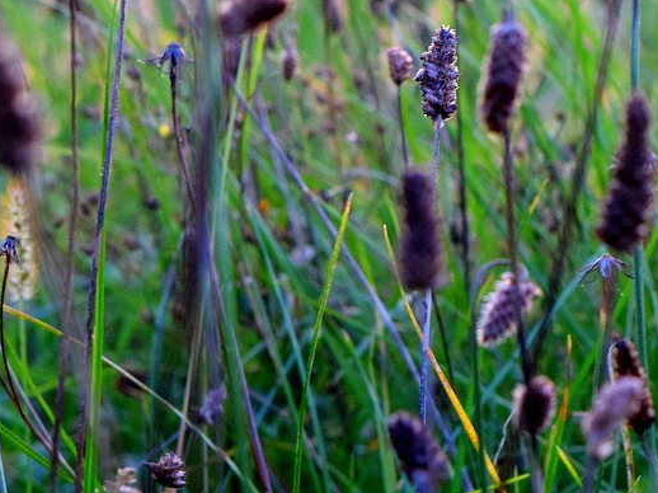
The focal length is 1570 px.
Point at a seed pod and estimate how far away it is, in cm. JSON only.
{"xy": [630, 183], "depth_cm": 29.8}
